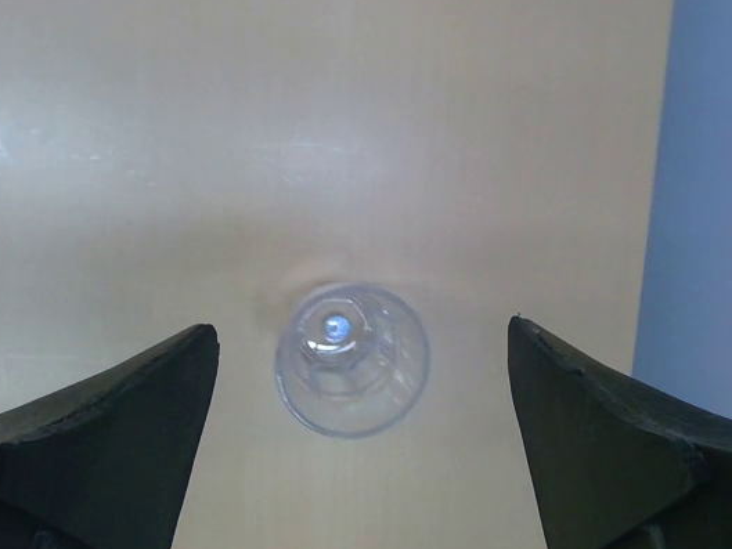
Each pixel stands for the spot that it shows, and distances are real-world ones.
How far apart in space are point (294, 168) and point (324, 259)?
49 mm

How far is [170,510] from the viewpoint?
0.117m

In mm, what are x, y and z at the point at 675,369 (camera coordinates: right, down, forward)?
(191, 59, 330)

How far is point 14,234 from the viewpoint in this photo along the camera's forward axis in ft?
0.843

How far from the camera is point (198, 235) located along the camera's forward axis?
0.272m

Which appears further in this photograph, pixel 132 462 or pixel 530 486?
pixel 530 486

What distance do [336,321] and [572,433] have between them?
19.9cm

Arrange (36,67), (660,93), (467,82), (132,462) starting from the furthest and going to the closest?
(660,93) → (467,82) → (36,67) → (132,462)

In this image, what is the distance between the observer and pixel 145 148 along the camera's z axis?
263 mm

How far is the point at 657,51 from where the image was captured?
1.006ft

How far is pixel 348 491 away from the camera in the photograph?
30.4 cm

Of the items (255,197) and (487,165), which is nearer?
(255,197)

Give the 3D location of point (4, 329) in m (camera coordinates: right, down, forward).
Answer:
(-0.171, 0.026, 0.261)

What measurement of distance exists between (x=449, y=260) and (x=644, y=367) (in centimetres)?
15.5

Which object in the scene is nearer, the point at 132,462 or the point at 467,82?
the point at 132,462

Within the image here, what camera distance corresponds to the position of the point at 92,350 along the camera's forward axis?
270 millimetres

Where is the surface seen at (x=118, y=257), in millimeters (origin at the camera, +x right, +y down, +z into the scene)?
(-120, -8, 267)

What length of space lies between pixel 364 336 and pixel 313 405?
0.046m

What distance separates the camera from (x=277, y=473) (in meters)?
0.295

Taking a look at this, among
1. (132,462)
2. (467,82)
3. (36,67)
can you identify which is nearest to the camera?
(132,462)

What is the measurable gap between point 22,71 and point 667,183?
35.0cm

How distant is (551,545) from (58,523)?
91 mm

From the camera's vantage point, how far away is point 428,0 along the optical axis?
27.9 cm
